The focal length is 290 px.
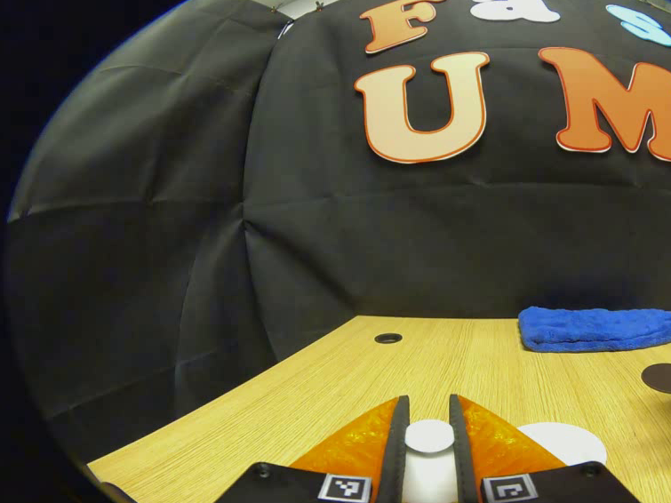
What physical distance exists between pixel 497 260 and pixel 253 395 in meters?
0.54

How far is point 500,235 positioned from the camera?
51.1 centimetres

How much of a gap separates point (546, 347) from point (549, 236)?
26.2cm

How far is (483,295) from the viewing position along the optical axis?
55.4 cm

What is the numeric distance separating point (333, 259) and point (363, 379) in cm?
37.3

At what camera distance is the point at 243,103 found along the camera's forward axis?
0.69 metres

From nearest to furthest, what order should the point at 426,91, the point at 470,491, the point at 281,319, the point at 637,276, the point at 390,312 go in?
the point at 470,491 → the point at 637,276 → the point at 426,91 → the point at 390,312 → the point at 281,319

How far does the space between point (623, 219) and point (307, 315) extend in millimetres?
803

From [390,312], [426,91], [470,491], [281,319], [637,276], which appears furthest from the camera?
[281,319]

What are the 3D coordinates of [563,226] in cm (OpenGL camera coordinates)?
(44.3, 7.3, -43.0)

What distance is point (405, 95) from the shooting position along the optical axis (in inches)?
22.11

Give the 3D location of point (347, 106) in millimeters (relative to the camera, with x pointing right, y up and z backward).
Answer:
(1, 414, -636)

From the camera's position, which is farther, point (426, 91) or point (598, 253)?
point (426, 91)

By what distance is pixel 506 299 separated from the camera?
52.5cm

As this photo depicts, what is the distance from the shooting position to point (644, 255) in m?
0.32

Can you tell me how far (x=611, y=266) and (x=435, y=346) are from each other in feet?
1.39

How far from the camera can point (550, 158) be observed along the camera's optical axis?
0.42 meters

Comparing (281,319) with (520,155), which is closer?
(520,155)

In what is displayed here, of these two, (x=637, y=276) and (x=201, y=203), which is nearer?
(x=637, y=276)

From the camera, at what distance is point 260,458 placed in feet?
0.69

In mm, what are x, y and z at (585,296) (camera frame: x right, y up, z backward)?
(516, -98, -420)

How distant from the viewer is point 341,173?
662mm

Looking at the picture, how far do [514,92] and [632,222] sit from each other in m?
0.40
